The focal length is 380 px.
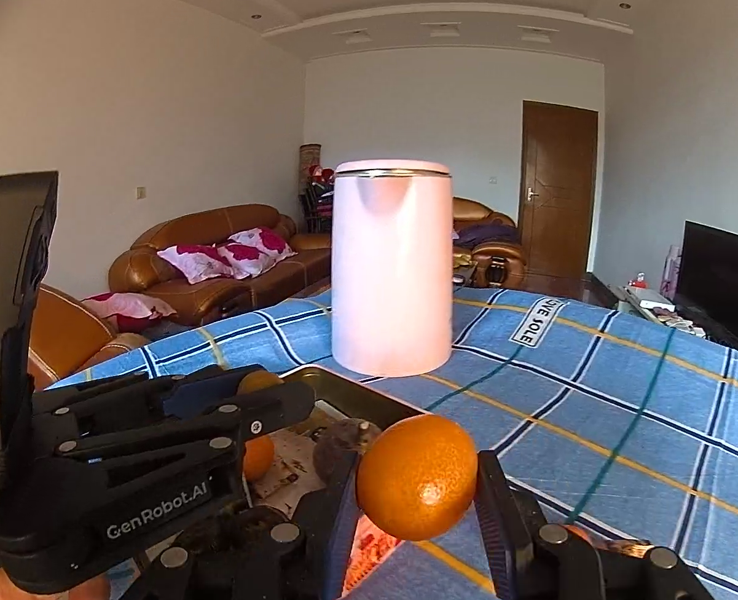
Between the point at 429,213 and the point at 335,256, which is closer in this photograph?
the point at 429,213

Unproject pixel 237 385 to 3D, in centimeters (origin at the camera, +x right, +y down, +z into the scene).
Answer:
(-6.4, 3.9, 17.2)

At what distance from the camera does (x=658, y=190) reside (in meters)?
2.16

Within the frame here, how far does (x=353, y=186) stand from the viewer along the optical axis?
0.35m

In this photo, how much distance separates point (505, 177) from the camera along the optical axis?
3908 mm

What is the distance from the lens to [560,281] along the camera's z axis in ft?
12.55

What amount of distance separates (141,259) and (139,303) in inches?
39.46

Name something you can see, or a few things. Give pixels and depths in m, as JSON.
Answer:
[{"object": "brown fruit", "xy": [261, 379], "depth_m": 0.168}, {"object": "blue checked cloth", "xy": [687, 431], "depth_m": 0.235}, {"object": "purple fruit", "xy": [342, 440], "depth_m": 0.215}]

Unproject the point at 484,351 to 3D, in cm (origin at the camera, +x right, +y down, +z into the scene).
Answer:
(13.2, 5.7, 41.7)

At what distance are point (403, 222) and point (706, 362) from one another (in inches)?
13.66

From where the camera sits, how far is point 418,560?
0.17 metres

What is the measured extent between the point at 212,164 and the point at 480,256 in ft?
8.16

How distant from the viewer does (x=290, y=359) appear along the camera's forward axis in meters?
0.42

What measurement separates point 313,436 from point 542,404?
208 mm

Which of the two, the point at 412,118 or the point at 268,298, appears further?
the point at 412,118

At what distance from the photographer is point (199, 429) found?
0.361 ft

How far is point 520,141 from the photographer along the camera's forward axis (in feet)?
12.30

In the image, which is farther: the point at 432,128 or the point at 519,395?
the point at 432,128
